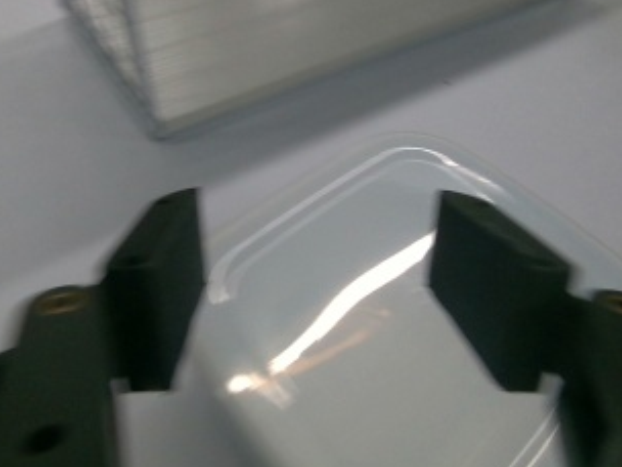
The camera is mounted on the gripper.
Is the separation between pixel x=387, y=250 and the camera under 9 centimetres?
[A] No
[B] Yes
A
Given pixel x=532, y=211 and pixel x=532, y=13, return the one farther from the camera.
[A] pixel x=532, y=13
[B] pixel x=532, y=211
A
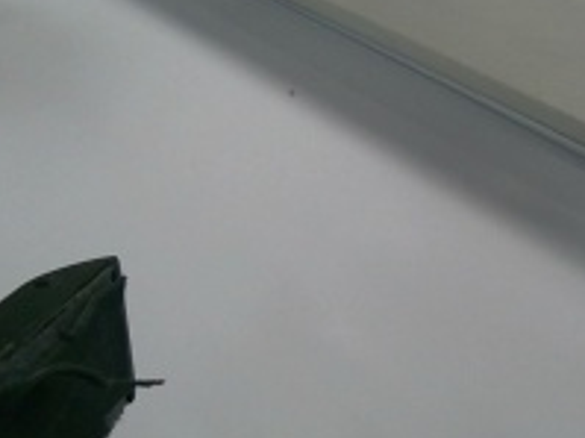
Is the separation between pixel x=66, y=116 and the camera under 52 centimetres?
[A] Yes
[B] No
A
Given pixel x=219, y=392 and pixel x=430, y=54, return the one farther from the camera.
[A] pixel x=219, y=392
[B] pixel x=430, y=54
B
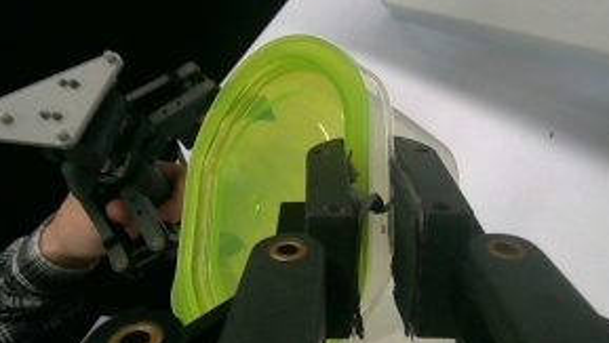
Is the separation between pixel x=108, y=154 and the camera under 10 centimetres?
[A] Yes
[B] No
B
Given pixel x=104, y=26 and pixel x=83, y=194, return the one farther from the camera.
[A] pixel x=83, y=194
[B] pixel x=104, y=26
B
